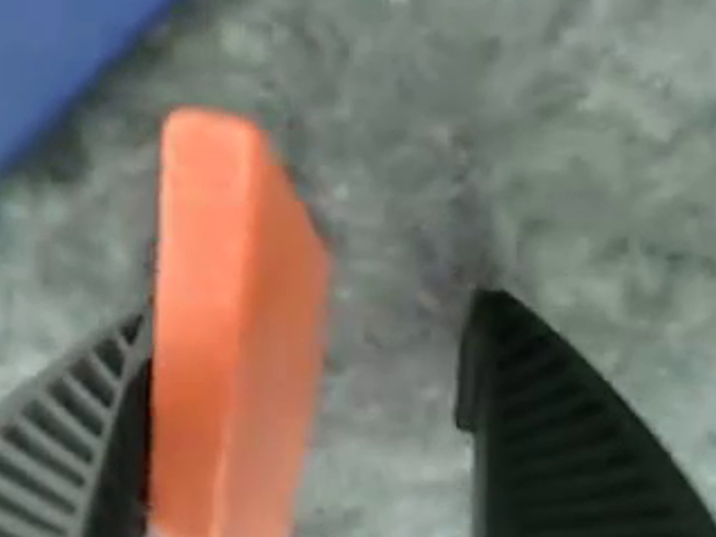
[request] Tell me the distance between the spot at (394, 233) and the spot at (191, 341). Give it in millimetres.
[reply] 27 millimetres
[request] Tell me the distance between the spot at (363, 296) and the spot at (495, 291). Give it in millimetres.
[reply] 15 millimetres
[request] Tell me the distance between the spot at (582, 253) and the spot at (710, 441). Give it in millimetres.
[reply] 35 millimetres
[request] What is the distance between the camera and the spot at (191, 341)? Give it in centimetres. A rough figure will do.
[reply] 10 centimetres
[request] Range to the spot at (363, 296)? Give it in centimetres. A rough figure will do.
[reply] 12 centimetres
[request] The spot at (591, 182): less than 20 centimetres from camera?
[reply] Yep
